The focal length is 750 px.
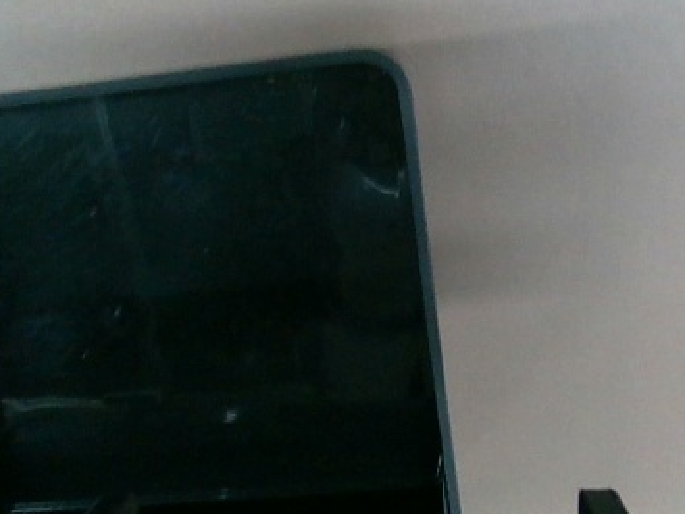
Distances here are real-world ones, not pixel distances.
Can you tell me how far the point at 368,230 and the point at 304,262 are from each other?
3.5cm

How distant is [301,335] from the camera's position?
36.9cm

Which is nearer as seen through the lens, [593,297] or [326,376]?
[593,297]

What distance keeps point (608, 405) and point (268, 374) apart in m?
0.170

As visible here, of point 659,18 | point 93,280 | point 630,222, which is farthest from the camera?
point 93,280

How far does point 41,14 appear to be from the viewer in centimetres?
33.2

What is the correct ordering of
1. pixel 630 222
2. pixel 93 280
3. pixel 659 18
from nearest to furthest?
1. pixel 659 18
2. pixel 630 222
3. pixel 93 280

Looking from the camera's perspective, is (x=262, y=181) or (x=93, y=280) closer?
(x=262, y=181)

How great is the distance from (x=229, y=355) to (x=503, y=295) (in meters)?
0.138

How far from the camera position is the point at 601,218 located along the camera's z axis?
32.9 centimetres

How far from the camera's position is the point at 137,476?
41.0cm

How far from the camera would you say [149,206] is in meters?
0.354

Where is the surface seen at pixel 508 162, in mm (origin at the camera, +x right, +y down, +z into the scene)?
(74, -42, 326)

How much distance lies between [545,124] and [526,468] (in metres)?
0.179

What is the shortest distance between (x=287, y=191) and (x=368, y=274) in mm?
54

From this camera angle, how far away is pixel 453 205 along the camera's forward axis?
0.337 meters

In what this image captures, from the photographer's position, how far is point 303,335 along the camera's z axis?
1.209 ft

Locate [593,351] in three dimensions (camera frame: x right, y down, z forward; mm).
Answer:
(122, 46, 353)

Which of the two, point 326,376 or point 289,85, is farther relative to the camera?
point 326,376

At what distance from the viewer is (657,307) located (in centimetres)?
34.0

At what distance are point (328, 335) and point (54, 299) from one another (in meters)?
0.136

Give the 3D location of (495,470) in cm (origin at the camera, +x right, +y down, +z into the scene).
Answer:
(8.0, 11.1, 38.4)

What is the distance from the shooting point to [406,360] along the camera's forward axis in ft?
1.197
